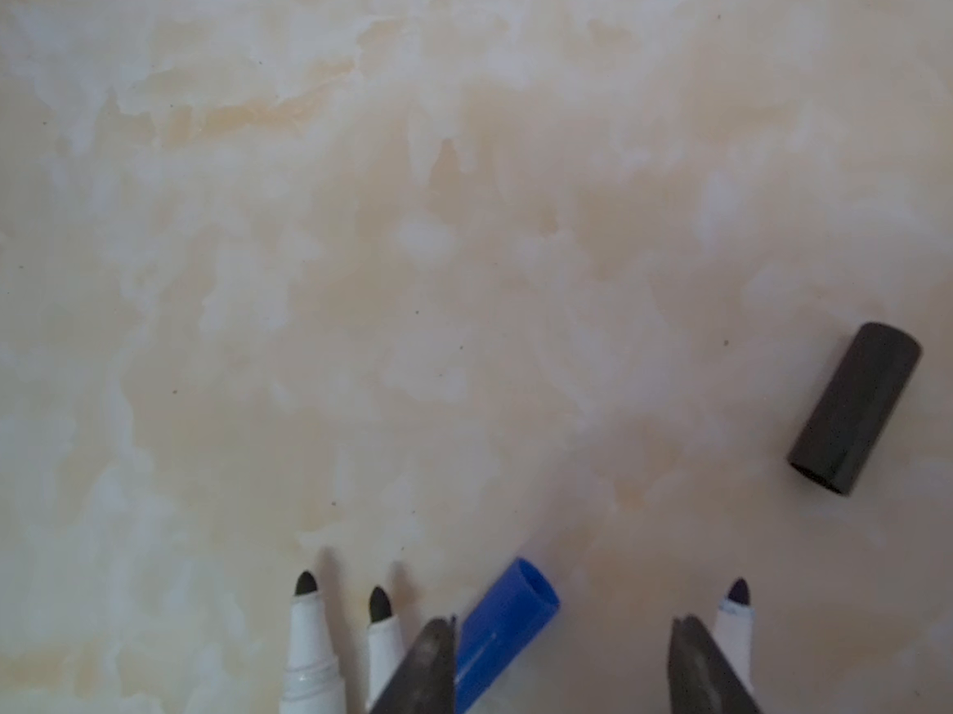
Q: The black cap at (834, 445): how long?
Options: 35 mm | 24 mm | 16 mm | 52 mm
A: 35 mm
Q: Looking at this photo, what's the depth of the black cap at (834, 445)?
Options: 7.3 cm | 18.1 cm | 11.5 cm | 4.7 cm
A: 11.5 cm
